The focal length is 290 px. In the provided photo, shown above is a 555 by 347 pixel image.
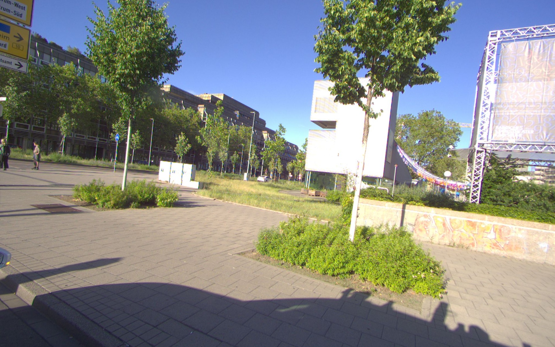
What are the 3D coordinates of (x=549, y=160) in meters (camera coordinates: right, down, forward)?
(14.65, -1.09, 15.42)

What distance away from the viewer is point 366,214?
876cm

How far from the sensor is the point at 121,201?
759 cm

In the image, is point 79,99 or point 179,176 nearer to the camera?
point 179,176

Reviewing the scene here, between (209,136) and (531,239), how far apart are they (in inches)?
944

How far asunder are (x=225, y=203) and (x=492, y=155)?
1401 centimetres

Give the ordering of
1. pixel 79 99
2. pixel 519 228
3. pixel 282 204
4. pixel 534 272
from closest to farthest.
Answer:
pixel 534 272 → pixel 519 228 → pixel 282 204 → pixel 79 99

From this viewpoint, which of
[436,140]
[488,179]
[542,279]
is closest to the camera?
[542,279]

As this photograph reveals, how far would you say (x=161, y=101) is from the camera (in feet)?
30.8

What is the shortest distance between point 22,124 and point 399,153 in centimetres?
6601

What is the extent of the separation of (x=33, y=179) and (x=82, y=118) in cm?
4582

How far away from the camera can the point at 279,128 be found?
38.1m

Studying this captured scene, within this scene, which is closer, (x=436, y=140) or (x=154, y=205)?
(x=154, y=205)

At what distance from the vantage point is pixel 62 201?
7913mm

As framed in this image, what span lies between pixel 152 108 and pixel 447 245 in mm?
9497

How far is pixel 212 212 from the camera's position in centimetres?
871

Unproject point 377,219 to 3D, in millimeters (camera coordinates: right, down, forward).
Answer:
(3013, 1110, 8674)

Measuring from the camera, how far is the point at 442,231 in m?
7.82

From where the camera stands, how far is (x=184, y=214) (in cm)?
776

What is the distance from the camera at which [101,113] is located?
5712 cm

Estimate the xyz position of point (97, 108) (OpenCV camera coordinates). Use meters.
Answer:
(-34.87, -13.49, 54.77)

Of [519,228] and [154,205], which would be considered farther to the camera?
[154,205]

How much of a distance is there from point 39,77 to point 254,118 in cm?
3910
